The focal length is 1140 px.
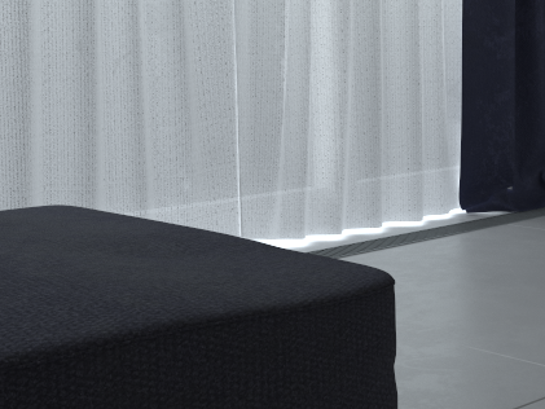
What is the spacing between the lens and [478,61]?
3560mm

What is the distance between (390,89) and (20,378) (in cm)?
245

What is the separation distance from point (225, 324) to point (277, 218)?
1.94m

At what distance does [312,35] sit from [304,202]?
0.46m

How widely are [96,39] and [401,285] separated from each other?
0.90m

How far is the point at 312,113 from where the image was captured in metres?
3.19

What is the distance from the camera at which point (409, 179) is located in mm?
3399

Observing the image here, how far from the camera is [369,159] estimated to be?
3291 mm

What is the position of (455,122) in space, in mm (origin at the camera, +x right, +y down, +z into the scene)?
(574, -257, 3582)

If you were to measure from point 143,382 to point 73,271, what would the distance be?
0.23 metres

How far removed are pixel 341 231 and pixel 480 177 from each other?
2.11 feet

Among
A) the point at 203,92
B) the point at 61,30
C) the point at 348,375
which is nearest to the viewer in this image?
the point at 348,375

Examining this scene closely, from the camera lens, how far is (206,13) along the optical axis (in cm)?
289

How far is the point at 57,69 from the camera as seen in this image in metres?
2.66

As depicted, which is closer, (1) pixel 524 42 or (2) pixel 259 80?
(2) pixel 259 80

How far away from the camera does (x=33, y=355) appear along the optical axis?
3.43ft

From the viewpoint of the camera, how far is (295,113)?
3114 millimetres

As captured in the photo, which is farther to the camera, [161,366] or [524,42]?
[524,42]

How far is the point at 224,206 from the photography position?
9.79ft

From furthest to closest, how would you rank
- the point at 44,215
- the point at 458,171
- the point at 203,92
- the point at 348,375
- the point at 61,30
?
the point at 458,171 > the point at 203,92 > the point at 61,30 > the point at 44,215 > the point at 348,375

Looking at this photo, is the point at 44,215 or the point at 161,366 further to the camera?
the point at 44,215

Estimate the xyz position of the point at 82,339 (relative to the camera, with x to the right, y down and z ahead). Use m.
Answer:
(-0.17, 0.12, 1.08)

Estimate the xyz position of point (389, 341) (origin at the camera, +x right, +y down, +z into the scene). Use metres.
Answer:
(0.13, 0.15, 1.34)
